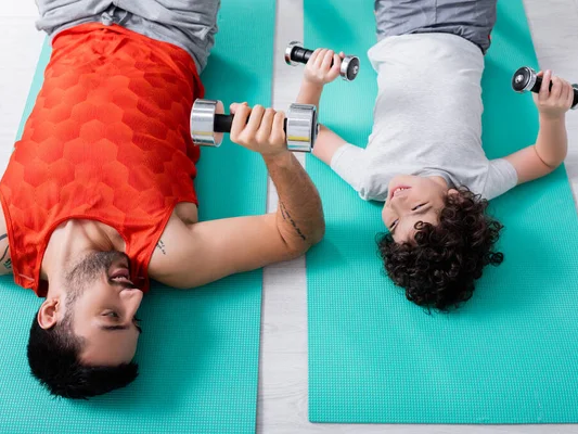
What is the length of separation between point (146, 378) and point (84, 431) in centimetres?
19

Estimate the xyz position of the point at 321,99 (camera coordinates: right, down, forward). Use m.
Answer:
(0.11, -0.40, 1.89)

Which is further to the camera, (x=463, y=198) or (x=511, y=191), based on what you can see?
(x=511, y=191)

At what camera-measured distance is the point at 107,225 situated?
1377 mm

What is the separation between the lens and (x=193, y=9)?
65.6 inches

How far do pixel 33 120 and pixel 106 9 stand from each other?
411mm

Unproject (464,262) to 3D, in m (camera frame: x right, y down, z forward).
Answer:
(0.44, 0.11, 1.42)

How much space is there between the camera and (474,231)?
1.41m

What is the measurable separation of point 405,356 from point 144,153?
864mm

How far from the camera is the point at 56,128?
142 cm

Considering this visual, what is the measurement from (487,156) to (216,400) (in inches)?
43.9

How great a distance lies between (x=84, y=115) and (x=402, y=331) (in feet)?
3.33

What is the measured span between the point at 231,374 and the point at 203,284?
0.83 feet

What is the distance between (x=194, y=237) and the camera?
1.41 meters

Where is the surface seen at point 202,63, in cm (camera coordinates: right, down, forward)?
(-27, -48, 177)

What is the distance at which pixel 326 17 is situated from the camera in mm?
2053

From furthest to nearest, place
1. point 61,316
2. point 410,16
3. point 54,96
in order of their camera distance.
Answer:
1. point 410,16
2. point 54,96
3. point 61,316

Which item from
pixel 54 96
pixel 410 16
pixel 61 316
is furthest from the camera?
pixel 410 16

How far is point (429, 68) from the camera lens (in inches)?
64.5

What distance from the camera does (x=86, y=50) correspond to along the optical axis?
62.1 inches

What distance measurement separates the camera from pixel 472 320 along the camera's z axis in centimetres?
155

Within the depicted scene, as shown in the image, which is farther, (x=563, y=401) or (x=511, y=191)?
(x=511, y=191)

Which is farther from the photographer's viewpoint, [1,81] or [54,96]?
[1,81]
